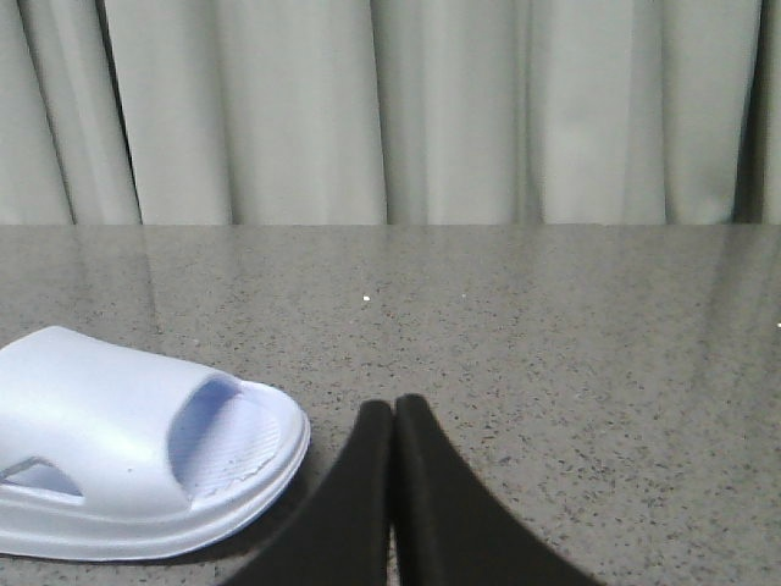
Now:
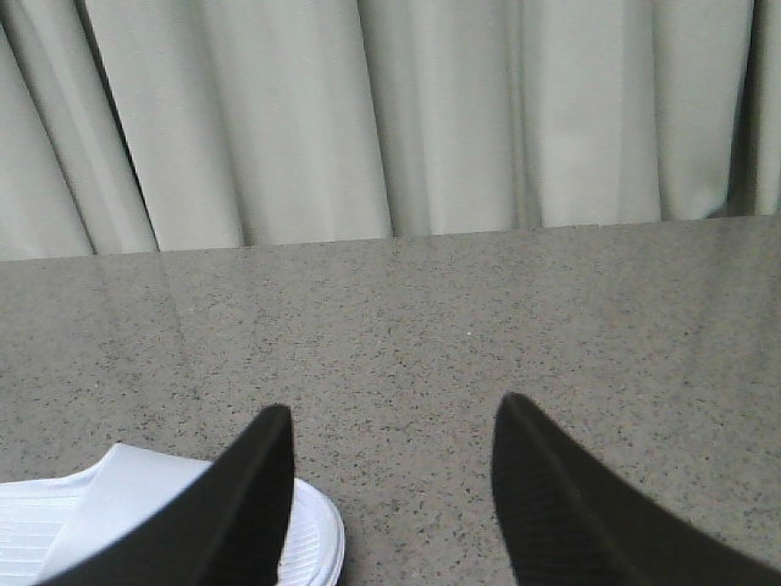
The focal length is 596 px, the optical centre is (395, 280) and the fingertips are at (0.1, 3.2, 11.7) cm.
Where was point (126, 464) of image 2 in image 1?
[59, 346]
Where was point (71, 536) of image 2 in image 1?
out of view
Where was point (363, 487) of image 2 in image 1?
[336, 411]
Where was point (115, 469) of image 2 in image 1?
[42, 349]
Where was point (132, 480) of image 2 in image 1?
[65, 360]
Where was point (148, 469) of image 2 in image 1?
[86, 348]
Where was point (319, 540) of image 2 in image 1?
[280, 431]
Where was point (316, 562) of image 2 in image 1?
[275, 447]
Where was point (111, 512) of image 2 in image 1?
[34, 385]
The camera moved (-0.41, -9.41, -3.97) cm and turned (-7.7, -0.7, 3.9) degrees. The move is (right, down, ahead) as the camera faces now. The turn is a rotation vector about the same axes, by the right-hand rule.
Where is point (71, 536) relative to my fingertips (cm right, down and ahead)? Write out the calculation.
In image 1: out of view, so can't triangulate
Depth by eye ≈ 26.4 cm
Right of the camera ≈ -14.2 cm
Down from the camera ≈ 11.2 cm
Offset = (right, down, depth) − fingertips = (-14.2, 11.2, 26.4) − (0.1, 3.2, 11.7) = (-14.3, 8.0, 14.7) cm
Between the fingers? no
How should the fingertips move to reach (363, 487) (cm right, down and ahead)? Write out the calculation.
In image 1: (336, 411)
Lens distortion: small
Without the rotation = (336, 411) rotated by (7.7, 0.7, -3.9) degrees = (351, 332)
Disparity in y = 332 − 487 = -155 px
Pixels from centre = 332 − 280 = 52 px
Depth = (focal length × move down − pixels from centre × move ahead) / disparity = (596 × (-9.41) − 52 × (-3.97)) / (-155) = (-5608.36 − (-206.44)) / (-155) = -5401.92 / (-155) = 34.9 cm
Right of the camera = (x − centre x) × depth / focal length = (363 − 395) × 34.9 / 596 = -1.9 cm
Down from the camera = (y − centre y) × depth / focal length = (487 − 280) × 34.9 / 596 = 12.1 cm
Offset = (right, down, depth) − fingertips = (-1.9, 12.1, 34.9) − (0.1, 3.2, 11.7) = (-2.0, 8.9, 23.2) cm
Between the fingers? no
